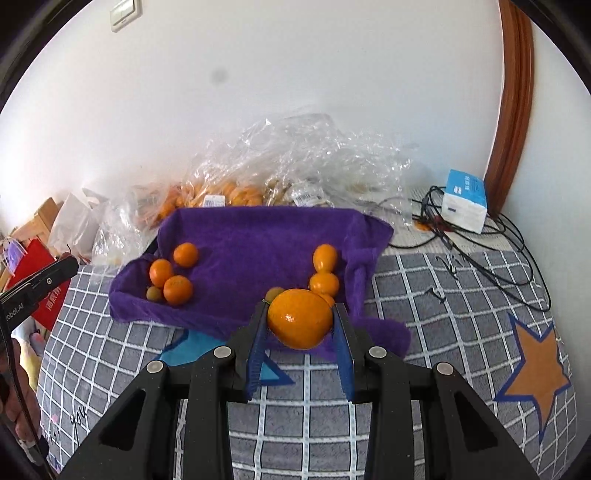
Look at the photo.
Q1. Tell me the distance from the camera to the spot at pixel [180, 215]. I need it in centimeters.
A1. 38.2

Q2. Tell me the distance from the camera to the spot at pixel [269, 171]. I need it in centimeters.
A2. 41.8

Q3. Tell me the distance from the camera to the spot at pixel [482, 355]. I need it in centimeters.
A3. 17.8

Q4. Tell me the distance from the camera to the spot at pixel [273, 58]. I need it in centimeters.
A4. 30.3

